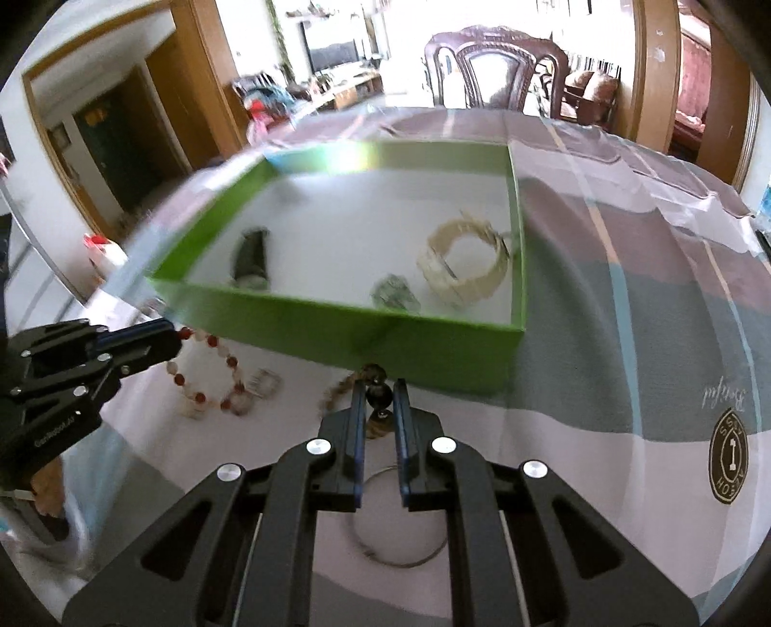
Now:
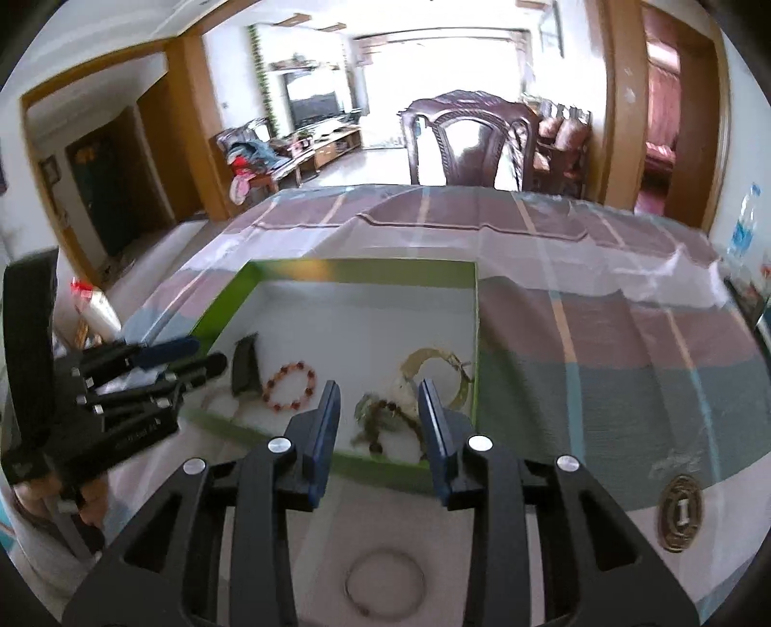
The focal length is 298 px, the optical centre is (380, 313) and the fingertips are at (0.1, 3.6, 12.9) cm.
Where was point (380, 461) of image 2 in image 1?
[403, 315]
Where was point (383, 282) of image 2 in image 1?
[408, 167]
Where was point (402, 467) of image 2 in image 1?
[433, 322]
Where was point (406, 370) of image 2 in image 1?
[434, 244]
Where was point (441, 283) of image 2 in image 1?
[473, 168]
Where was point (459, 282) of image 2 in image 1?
[492, 167]
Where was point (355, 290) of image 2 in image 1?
[377, 177]
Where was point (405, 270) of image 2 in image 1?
[433, 154]
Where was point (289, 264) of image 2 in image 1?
[304, 155]
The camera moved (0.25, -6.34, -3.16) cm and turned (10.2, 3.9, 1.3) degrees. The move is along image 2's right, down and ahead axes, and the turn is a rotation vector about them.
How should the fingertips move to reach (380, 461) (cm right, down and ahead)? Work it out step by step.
Same point in image 1: (403, 315)
Lens distortion: too large to triangulate
Depth by eye ≈ 16.0 cm
Right of the camera ≈ 0.0 cm
Down from the camera ≈ 8.7 cm
Offset = (right, down, depth) - fingertips = (0.0, 8.7, 16.0) - (0.1, 3.6, 12.9) = (-0.1, 5.1, 3.1) cm
If I closed now, would that point be between the fingertips? no
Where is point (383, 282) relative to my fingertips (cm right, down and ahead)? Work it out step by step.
Same point in image 1: (408, 167)
Lens distortion: too large to triangulate
Depth by eye ≈ 33.2 cm
Right of the camera = (x - centre x) * depth / focal length = (383 - 380) * 33.2 / 298 = 0.3 cm
Down from the camera = (y - centre y) * depth / focal length = (282 - 313) * 33.2 / 298 = -3.5 cm
Offset = (right, down, depth) - fingertips = (0.3, -3.5, 33.2) - (0.1, 3.6, 12.9) = (0.2, -7.1, 20.3) cm
If I closed now, would that point be between the fingertips? no
